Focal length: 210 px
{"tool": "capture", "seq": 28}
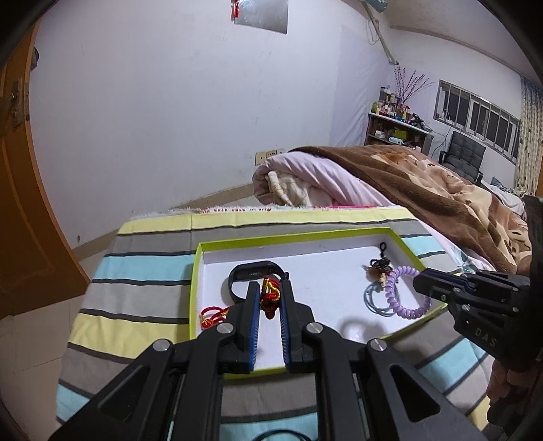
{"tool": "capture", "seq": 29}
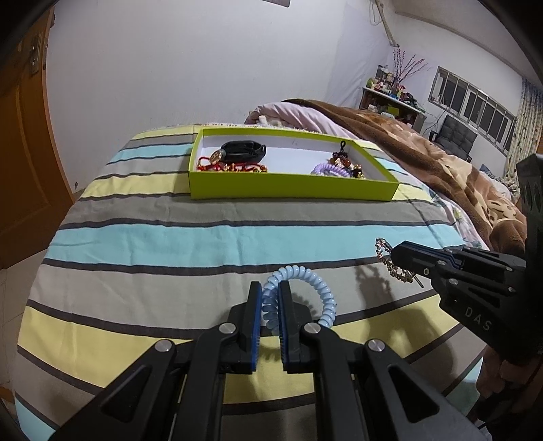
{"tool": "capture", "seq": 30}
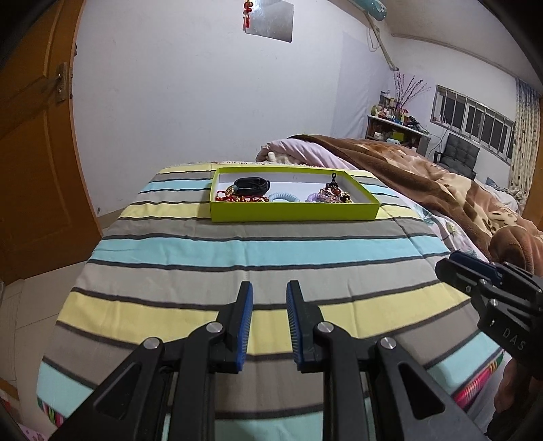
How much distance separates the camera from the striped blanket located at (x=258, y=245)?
~26 cm

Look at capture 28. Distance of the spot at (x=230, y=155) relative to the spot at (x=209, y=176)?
~18 cm

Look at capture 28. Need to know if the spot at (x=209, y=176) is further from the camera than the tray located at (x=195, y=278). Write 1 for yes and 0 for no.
1

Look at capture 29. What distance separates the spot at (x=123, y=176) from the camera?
~23 cm

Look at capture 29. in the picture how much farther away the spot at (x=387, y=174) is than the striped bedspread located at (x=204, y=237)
~10 cm

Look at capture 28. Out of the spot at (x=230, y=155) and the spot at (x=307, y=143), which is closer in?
The spot at (x=230, y=155)

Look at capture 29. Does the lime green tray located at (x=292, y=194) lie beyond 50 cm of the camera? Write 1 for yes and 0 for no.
0

